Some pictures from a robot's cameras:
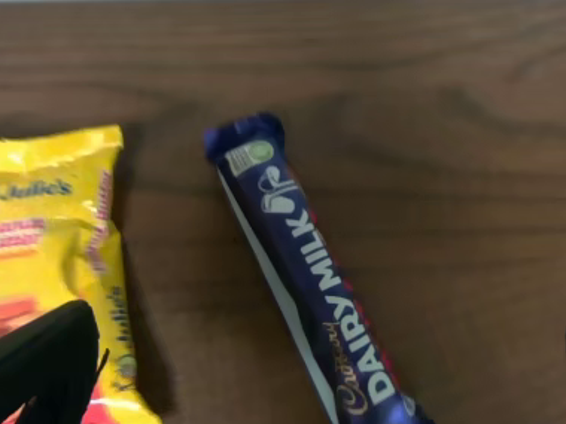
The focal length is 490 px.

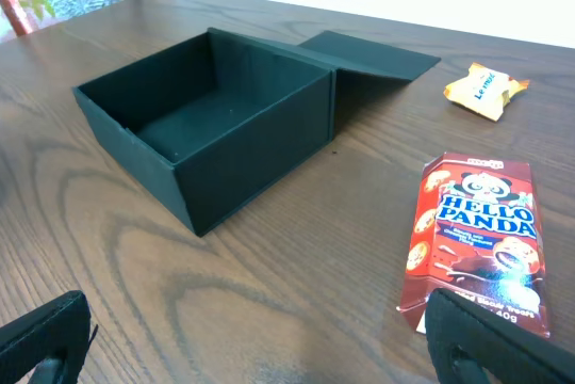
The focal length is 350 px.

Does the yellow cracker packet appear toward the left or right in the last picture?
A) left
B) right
B)
